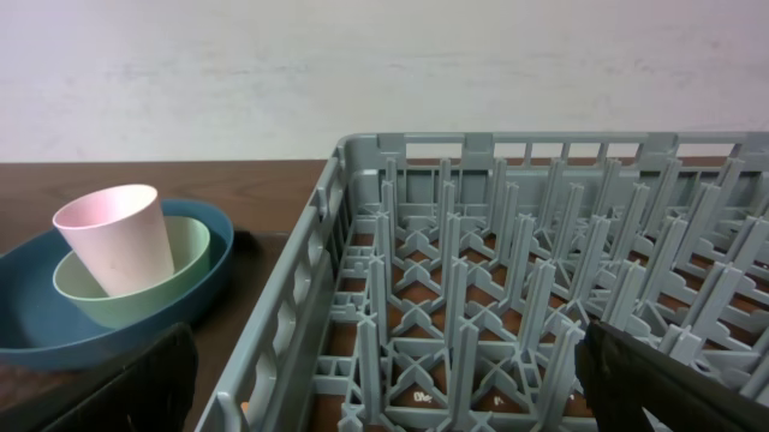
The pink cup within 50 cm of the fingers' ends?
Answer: yes
